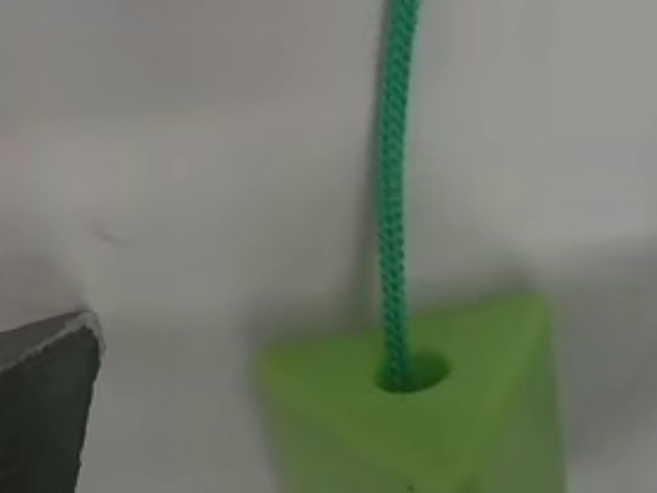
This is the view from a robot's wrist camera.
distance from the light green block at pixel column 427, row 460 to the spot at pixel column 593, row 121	0.039m
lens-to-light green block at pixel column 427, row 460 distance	0.081m
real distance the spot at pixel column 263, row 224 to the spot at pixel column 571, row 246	0.033m
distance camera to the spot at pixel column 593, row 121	0.096m
